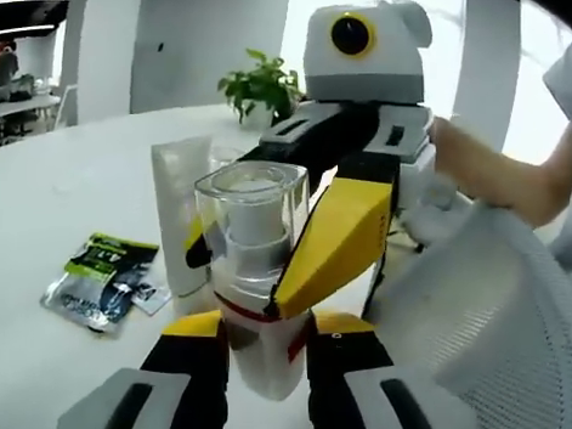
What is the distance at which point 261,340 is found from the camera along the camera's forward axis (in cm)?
8.5

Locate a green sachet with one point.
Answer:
(103, 280)

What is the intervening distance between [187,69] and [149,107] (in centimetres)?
85.6

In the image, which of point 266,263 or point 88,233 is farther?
point 88,233

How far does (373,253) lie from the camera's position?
8.1cm

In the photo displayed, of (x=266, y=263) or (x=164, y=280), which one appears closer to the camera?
(x=266, y=263)

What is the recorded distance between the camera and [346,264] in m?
0.072

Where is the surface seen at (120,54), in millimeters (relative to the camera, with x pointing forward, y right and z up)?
(2006, -1812, 1756)

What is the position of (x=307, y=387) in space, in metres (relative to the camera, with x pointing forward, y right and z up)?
(0.208, 0.025, -0.167)

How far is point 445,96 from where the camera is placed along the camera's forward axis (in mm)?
1838

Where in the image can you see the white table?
(16,230)

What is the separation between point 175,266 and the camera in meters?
0.216

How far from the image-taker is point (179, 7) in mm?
2289

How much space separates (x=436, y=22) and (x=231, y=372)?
2.720 meters

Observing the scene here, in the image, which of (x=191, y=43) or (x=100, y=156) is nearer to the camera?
(x=100, y=156)

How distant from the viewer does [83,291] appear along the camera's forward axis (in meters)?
0.222

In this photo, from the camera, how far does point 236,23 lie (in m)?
2.222

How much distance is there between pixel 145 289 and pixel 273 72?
0.996m

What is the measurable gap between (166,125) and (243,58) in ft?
6.419
